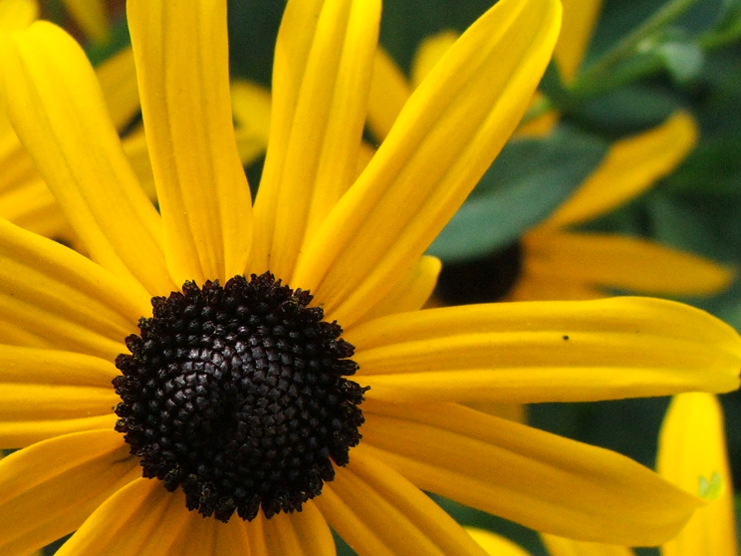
The span of the flower disc florets @ (240, 396) from edge to edge is 1.6 cm.
Seen from the camera, the flower disc florets @ (240, 396) lies at a depth of 10.3 cm.
Between the yellow petal @ (546, 351) and the green leaf @ (518, 193), the object deeper in the scene is the green leaf.
